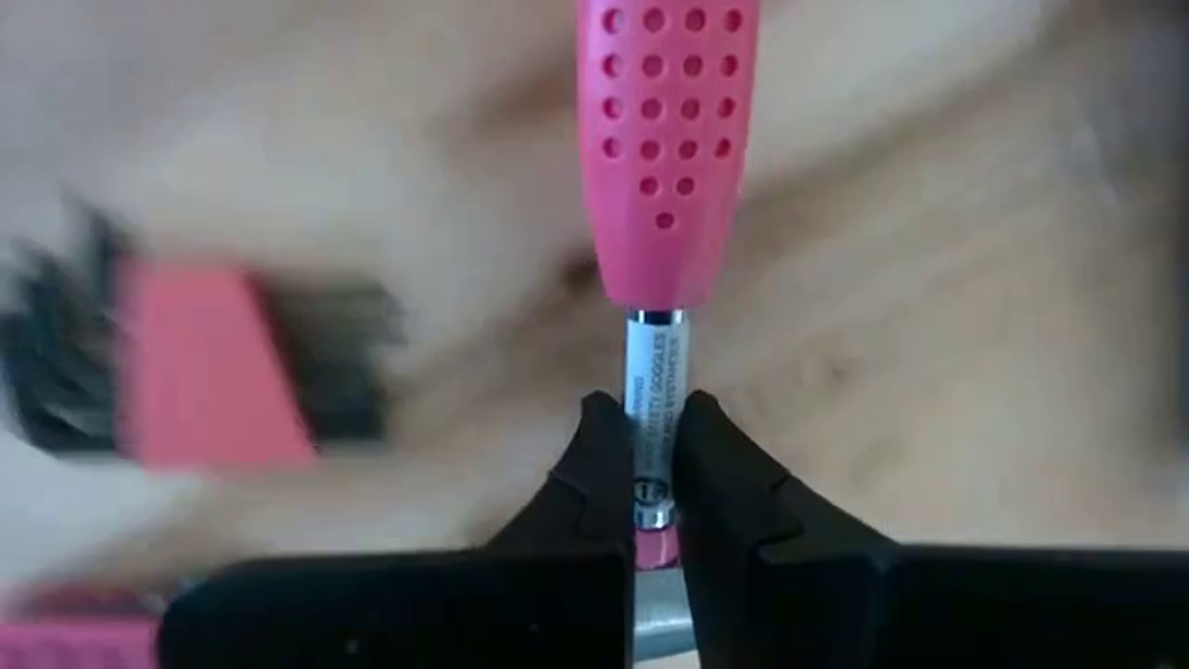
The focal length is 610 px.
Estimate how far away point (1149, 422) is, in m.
0.139
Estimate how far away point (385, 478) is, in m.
0.114
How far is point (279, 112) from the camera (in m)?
0.090
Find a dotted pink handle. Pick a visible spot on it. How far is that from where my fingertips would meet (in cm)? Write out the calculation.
Where the fingertips would meet: at (652, 439), depth ≈ 10.9 cm
Dotted pink handle: at (666, 49), depth ≈ 7.3 cm
Ahead = object depth - fingertip depth = 7.3 - 10.9 = -3.6 cm
Right of the fingertips ≈ -0.2 cm
Down from the fingertips ≈ -5.3 cm
Total distance = √(ahead² + right² + down²) = √((-3.6)² + (-0.2)² + (-5.3)²) = 6.4 cm
